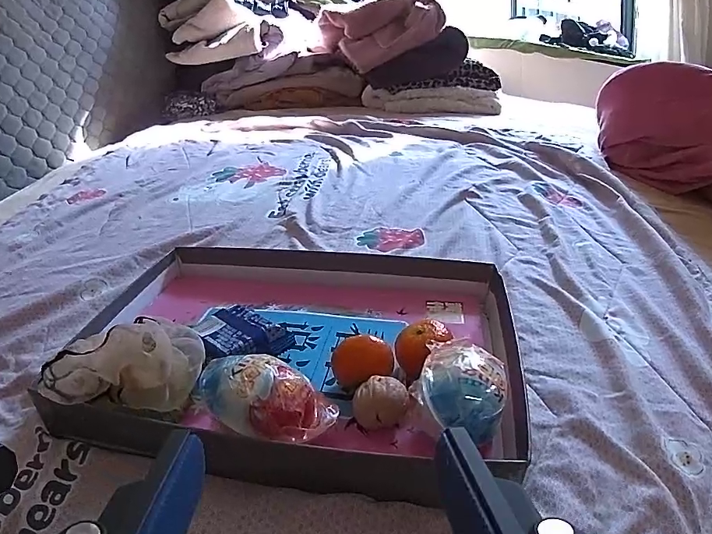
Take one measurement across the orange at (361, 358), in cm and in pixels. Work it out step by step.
Physical size ≈ 3.8 cm
Opposite edges: (332, 370), (390, 347)
Size in pixels = √((390 - 332)² + (370 - 347)²) = 62 px
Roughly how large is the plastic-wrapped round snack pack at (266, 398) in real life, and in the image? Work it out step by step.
Physical size ≈ 7.6 cm
Opposite edges: (203, 373), (331, 425)
Size in pixels = √((331 - 203)² + (425 - 373)²) = 138 px
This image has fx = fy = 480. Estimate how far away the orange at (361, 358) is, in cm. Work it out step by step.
Distance = focal length · physical size / size in pixels = 480 · 3.8 / 62 = 29.4 cm
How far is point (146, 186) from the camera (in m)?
0.691
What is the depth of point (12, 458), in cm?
14.7
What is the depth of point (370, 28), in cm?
112.3
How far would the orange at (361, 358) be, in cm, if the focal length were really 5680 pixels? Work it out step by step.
Distance = focal length · physical size / size in pixels = 5680 · 3.8 / 62 = 348.1 cm
